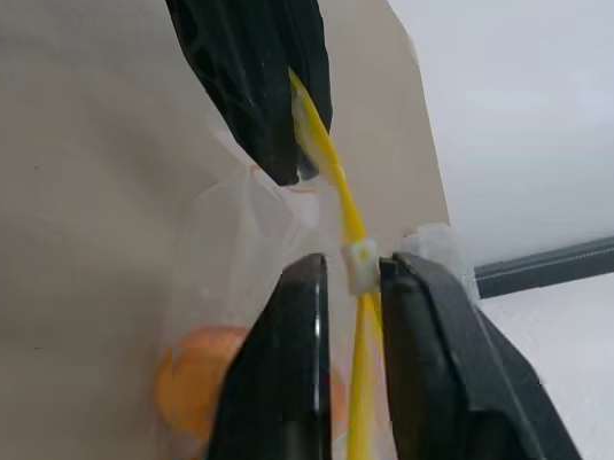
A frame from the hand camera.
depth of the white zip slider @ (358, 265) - 94 millimeters
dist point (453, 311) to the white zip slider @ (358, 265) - 29 millimeters
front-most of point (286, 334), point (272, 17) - point (286, 334)
